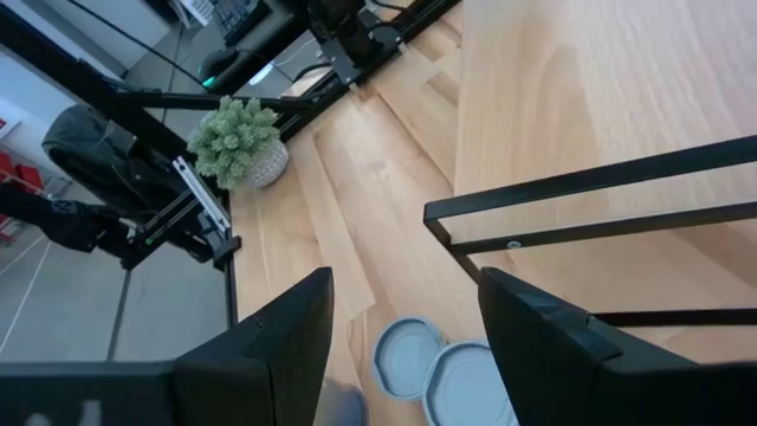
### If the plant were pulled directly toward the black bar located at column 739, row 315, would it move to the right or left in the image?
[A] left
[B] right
B

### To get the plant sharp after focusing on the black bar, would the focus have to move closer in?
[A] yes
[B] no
B

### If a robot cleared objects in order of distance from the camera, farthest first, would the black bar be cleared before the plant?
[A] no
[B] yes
A

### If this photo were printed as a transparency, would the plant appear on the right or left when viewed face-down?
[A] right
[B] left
A

